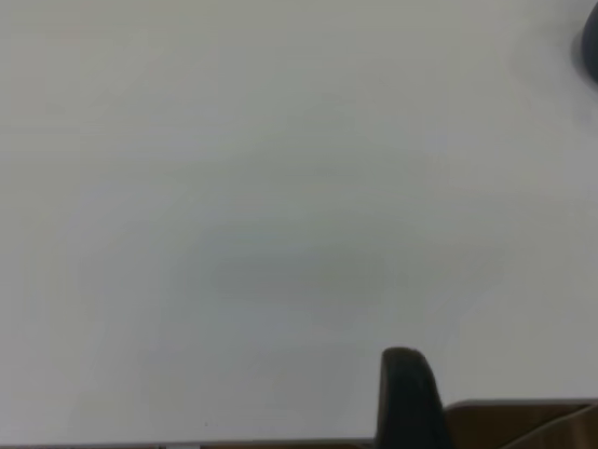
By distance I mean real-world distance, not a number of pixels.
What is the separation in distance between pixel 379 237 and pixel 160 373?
194mm

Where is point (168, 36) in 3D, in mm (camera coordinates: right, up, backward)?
(-116, 168, -599)

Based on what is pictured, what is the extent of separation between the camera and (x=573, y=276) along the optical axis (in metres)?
0.501

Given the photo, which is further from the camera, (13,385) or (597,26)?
(597,26)

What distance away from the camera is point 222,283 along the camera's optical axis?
499 mm

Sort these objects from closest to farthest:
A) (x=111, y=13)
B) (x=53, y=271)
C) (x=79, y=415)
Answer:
1. (x=79, y=415)
2. (x=53, y=271)
3. (x=111, y=13)

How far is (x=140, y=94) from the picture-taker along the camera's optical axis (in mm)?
572

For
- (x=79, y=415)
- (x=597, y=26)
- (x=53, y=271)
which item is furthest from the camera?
(x=597, y=26)

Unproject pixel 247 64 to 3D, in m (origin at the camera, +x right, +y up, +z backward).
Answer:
(-0.045, 0.141, -0.586)

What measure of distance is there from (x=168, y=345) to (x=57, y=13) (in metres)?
0.333

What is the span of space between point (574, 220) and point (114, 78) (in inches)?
15.68

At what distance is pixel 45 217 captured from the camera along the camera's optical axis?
52.2 cm

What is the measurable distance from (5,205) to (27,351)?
0.123m

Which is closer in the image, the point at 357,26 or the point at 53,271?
the point at 53,271

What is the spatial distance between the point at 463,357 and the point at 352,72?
262mm

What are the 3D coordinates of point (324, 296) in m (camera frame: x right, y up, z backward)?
(0.019, -0.054, -0.495)

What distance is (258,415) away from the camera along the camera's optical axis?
18.02 inches

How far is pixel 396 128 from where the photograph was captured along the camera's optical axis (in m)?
0.557

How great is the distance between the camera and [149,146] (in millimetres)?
550

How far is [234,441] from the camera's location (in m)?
0.452

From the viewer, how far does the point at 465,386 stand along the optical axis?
18.35 inches

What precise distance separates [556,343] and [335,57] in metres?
0.300

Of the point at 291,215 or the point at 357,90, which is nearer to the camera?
the point at 291,215
